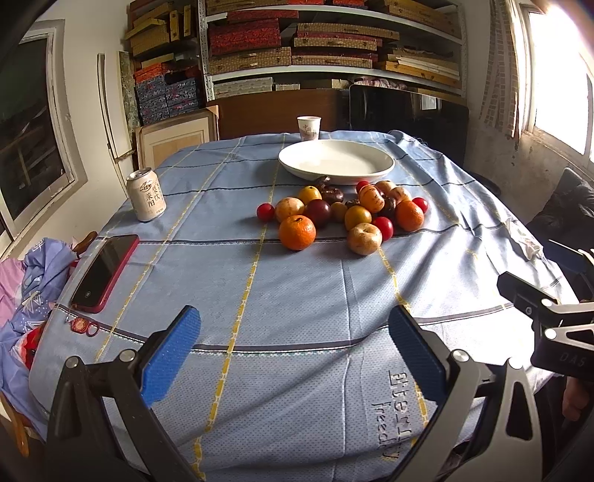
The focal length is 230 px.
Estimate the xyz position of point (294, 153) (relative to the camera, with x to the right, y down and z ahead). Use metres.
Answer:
(0.002, -0.221, 0.523)

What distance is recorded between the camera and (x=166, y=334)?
0.077m

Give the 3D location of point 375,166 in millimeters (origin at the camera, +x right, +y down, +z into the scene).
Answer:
(190, -182, 485)

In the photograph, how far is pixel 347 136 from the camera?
70.5cm

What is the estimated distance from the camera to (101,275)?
248 mm

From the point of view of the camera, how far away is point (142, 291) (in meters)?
0.239

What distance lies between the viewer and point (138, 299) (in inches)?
9.00

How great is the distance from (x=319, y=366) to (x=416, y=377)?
0.099 metres

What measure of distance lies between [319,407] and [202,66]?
1.699 metres

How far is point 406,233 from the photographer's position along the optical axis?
0.308 meters

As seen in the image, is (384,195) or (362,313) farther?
(384,195)

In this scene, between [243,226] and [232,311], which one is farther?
[243,226]

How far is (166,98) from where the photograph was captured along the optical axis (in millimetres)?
1216

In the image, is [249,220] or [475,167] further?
[475,167]

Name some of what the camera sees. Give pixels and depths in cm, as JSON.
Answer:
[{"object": "drink can", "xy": [146, 199], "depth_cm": 34.0}, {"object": "paper cup", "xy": [308, 128], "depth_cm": 62.1}, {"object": "red phone", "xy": [106, 271], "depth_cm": 25.5}, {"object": "empty white plate", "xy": [336, 161], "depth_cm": 51.4}, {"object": "tan apple", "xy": [364, 239], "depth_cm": 25.9}]

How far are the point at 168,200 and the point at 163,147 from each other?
1.218 metres

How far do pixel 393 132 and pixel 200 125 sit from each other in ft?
3.821

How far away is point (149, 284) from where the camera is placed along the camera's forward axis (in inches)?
9.78
